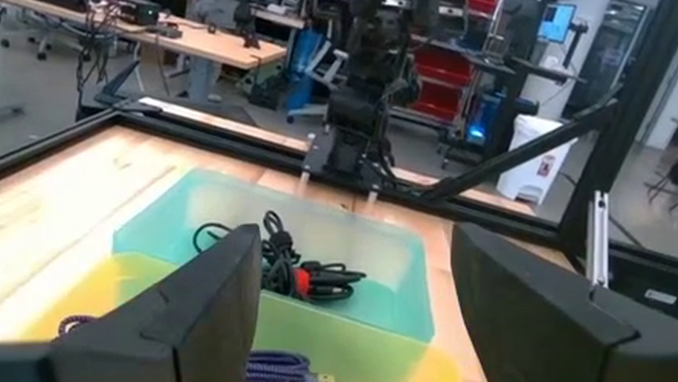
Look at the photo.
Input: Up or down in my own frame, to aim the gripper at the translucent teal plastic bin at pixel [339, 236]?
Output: Down.
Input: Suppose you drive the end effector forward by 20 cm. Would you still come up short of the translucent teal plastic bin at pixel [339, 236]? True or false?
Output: True.
